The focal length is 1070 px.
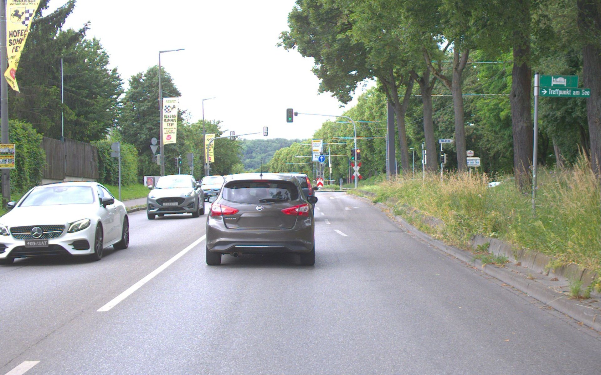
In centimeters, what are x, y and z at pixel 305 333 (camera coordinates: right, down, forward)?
(7, 143, 1029)

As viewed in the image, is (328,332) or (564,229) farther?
(564,229)

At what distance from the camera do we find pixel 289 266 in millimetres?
17700

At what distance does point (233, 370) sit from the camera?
833 cm

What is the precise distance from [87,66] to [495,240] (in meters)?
56.8

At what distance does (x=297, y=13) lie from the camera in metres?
45.0

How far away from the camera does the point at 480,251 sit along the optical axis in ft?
62.7

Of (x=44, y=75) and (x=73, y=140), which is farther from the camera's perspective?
(x=44, y=75)

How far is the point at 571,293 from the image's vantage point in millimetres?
12471

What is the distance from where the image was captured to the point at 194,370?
827 centimetres

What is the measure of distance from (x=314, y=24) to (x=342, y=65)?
4563 mm

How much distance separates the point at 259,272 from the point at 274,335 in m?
6.35

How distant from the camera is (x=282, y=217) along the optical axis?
1647 centimetres

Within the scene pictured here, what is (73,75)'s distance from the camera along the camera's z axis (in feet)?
204

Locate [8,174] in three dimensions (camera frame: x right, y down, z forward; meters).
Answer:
(-11.35, -0.35, 41.99)

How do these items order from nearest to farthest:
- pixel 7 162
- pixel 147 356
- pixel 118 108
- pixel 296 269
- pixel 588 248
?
pixel 147 356 → pixel 588 248 → pixel 296 269 → pixel 7 162 → pixel 118 108

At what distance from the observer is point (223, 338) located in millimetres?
9872

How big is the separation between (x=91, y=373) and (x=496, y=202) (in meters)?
15.6

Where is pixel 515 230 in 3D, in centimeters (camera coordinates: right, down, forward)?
(365, 78, 1807)

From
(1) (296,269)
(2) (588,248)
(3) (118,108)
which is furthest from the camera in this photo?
(3) (118,108)

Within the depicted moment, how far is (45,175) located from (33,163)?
12.7ft

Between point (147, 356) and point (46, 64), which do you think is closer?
point (147, 356)

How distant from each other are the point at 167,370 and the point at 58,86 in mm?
54063
